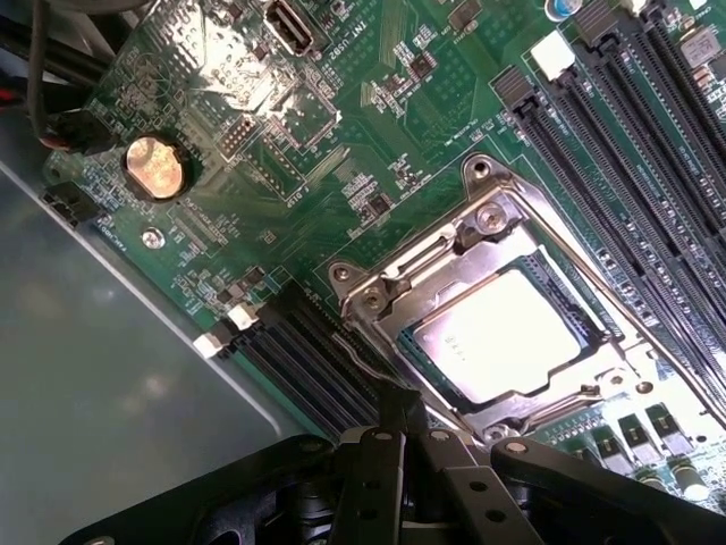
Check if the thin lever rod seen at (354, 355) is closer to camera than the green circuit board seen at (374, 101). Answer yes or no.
No

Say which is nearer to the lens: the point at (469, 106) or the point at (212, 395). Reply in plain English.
Of the two, the point at (469, 106) and the point at (212, 395), the one nearest the camera is the point at (469, 106).

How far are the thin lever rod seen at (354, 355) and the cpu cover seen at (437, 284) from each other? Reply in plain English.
The Euclidean distance from the thin lever rod seen at (354, 355) to the cpu cover seen at (437, 284) measures 4.5 cm.

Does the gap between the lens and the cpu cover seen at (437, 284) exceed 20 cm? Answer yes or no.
No

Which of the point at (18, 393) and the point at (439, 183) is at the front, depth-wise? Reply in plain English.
Of the two, the point at (18, 393) and the point at (439, 183), the one nearest the camera is the point at (439, 183).

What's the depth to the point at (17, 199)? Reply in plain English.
In this image, the depth of the point at (17, 199) is roughly 14.9 cm.

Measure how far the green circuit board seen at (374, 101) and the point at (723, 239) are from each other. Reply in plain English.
Taking depth into account, the green circuit board seen at (374, 101) and the point at (723, 239) are 10.3 cm apart.

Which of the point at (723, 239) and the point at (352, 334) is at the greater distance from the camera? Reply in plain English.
Checking the point at (723, 239) against the point at (352, 334), the farther from the camera turns out to be the point at (352, 334).

